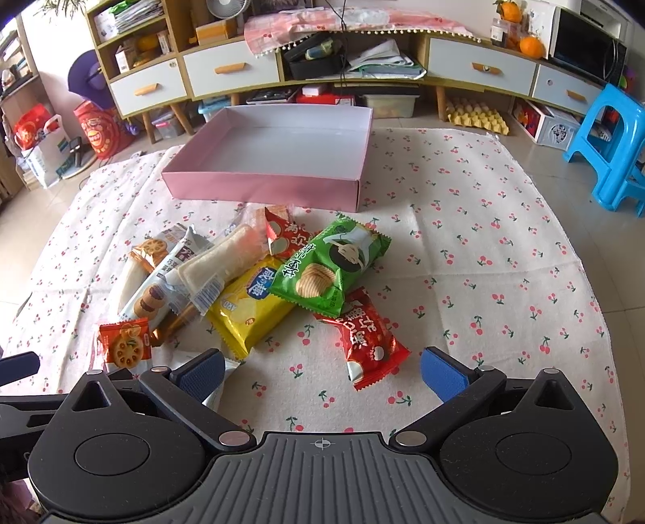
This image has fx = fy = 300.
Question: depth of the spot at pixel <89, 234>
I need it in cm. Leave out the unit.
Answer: 35.4

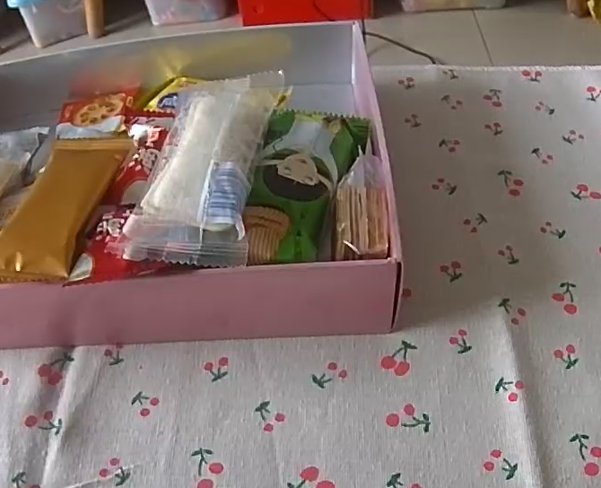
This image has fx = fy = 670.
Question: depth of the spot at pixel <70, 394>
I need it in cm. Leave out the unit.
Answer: 27.1

